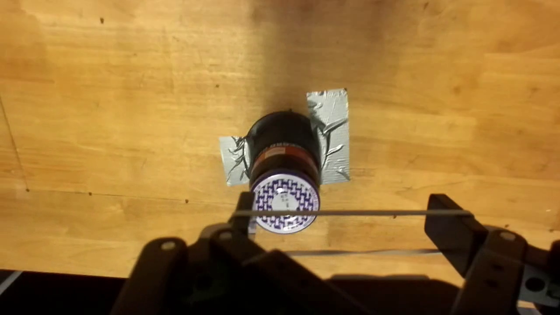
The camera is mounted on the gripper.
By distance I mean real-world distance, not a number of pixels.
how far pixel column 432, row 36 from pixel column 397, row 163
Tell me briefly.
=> Straight line: 157 mm.
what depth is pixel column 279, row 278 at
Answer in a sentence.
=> The depth is 85 mm.
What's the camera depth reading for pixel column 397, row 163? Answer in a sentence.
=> It's 421 mm away.
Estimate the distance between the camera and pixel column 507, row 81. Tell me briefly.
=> Close to 373 mm.
